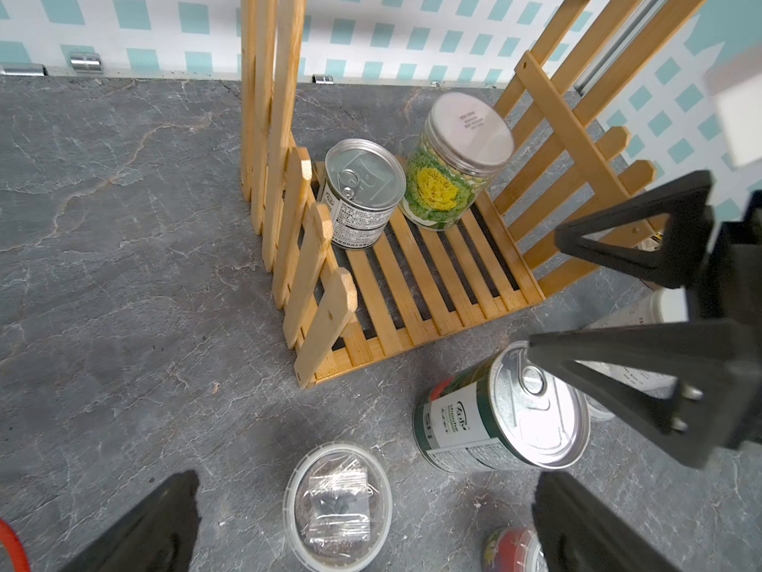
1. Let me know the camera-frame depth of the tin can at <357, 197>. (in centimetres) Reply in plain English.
The tin can at <357, 197> sits 30.2 cm from the camera.
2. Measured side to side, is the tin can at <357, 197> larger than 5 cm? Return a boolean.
True
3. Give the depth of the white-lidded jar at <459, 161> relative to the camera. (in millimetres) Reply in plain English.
The estimated depth of the white-lidded jar at <459, 161> from the camera is 309 mm.
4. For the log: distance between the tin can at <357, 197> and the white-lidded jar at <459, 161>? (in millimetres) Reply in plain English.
The distance of the tin can at <357, 197> from the white-lidded jar at <459, 161> is about 94 mm.
